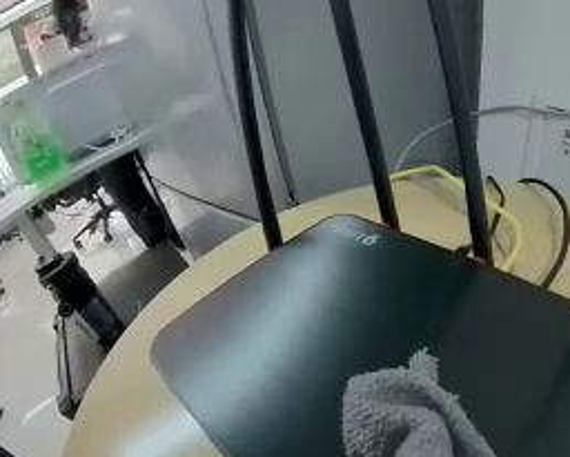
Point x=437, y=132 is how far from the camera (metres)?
Roughly 0.630 m.
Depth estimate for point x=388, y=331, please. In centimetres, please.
Roughly 15.1 cm.
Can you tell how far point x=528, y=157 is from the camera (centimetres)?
Roughly 37.6 cm.
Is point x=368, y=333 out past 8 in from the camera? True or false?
False.
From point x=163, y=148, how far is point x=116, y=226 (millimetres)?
Roughly 2742 mm.
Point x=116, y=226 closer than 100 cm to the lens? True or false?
False.
